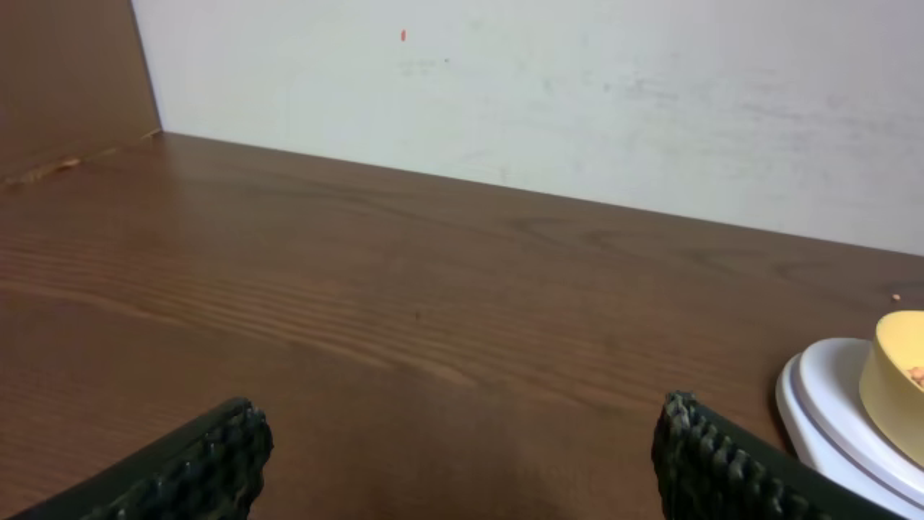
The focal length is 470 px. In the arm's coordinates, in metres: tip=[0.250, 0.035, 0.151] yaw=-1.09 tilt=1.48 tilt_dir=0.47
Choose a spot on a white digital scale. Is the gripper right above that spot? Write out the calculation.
White digital scale: pixel (845, 449)
Where the gripper would land: below the picture
Offset right in the picture: about 0.235 m
Offset up in the picture: about 0.110 m
Picture right, in the arm's axes = (cos(yaw), sin(yaw)) = (cos(-1.09), sin(-1.09)) = (0.462, -0.887)
Picture up, in the arm's axes = (-sin(yaw), cos(yaw)) = (0.887, 0.462)
Move = offset right * picture right + offset up * picture up = 0.235 * (0.462, -0.887) + 0.110 * (0.887, 0.462) = (0.206, -0.158) m
Goal = tip + move = (0.250, 0.035) + (0.206, -0.158) = (0.456, -0.123) m
Length of the move = sqrt(0.206^2 + (-0.158)^2) = 0.260 m
Lined up (within 0.02 m)? 0.260 >= 0.02, so no
